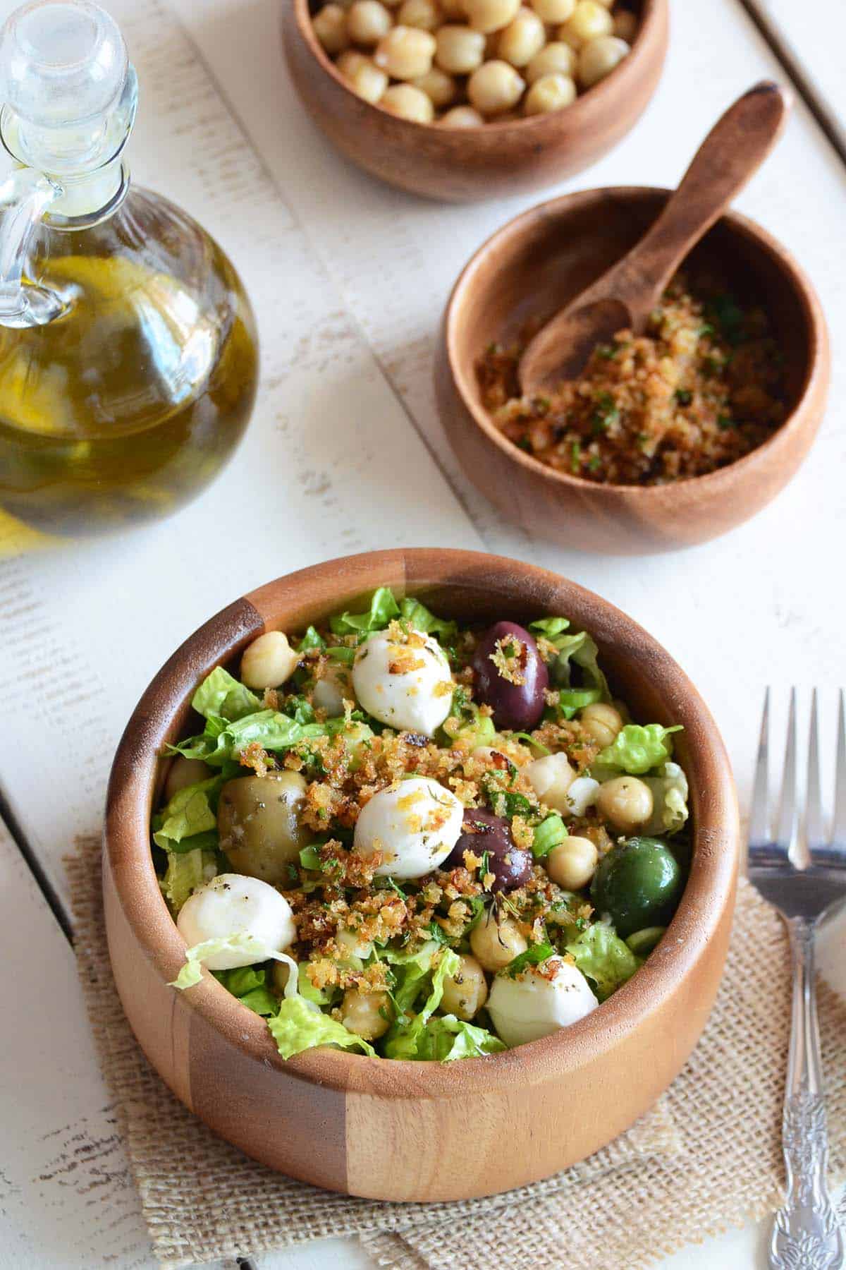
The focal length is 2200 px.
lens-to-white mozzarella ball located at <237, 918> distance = 0.48 m
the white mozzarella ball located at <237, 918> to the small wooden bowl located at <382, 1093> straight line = 0.05 m
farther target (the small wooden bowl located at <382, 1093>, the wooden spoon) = The wooden spoon
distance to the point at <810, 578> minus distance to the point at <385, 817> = 0.13 m
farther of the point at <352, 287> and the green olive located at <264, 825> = The point at <352, 287>
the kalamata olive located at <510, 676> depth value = 0.52 m
